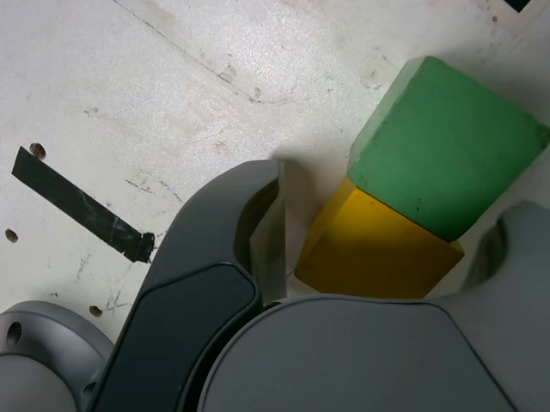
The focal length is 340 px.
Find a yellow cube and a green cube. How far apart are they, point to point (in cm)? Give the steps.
Yellow cube: pixel (363, 249), depth ~ 10.7 cm
Green cube: pixel (443, 145), depth ~ 9.1 cm
Difference in the image plane ~ 3.5 cm
Depth difference = 10.7 - 9.1 = 1.6 cm
Total distance = sqrt(difference in the image plane**2 + depth difference**2) = sqrt(3.5**2 + 1.6**2) = 3.8 cm
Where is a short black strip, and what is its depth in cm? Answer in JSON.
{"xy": [35, 173], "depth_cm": 18.1}
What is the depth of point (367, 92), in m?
0.126
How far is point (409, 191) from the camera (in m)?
0.097
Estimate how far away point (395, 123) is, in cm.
9.2
